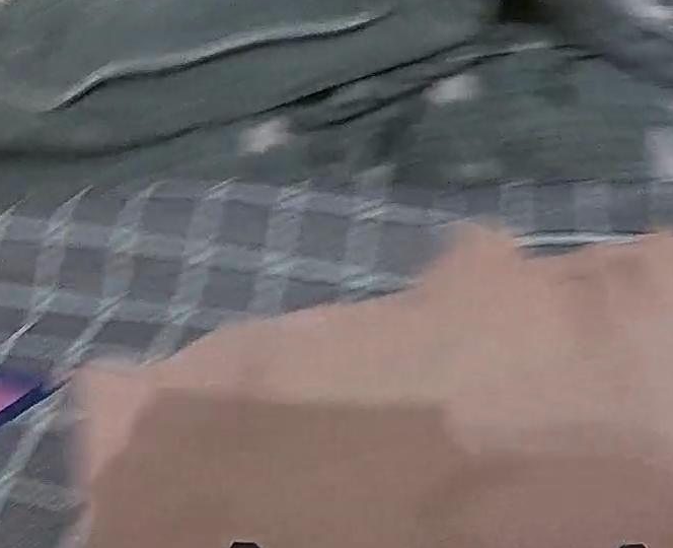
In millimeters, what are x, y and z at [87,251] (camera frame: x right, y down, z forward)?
(-137, -17, 325)

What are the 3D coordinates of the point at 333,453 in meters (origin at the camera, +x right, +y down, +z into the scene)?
(-0.002, 0.062, 0.213)

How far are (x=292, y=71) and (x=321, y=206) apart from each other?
0.296 ft

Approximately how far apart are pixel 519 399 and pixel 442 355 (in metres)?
0.04

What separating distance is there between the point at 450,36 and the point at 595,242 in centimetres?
14.9

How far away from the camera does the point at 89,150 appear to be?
14.55 inches

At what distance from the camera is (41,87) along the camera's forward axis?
0.38 m

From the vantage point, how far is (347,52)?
35.8cm

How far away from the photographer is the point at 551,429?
0.697 ft

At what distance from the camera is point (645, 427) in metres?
0.21

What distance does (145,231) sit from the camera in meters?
0.33

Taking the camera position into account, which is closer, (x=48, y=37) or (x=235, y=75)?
(x=235, y=75)

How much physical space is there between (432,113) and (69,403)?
0.24m

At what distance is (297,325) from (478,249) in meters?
0.09

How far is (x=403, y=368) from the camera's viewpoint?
0.25 metres

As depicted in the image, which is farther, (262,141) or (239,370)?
(262,141)

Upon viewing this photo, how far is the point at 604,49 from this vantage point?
0.34m

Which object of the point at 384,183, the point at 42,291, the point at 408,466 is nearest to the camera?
the point at 408,466

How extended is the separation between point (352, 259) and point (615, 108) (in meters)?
0.17

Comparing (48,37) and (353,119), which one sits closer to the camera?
(353,119)

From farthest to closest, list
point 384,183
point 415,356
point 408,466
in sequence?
point 384,183 > point 415,356 > point 408,466

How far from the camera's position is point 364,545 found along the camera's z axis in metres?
0.18

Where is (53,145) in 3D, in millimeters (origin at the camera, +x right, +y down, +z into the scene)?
(-182, -88, 367)
